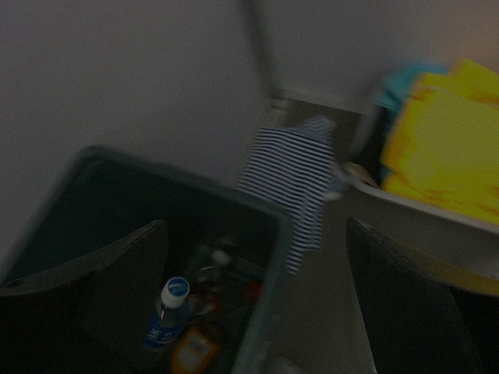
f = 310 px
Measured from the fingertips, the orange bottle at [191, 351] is 42.3 cm away.
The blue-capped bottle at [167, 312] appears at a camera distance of 43.9 cm.
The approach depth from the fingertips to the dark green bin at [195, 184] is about 11.3 cm.
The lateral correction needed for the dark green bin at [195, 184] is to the left.
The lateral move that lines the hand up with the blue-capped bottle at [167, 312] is 12.6 cm left.
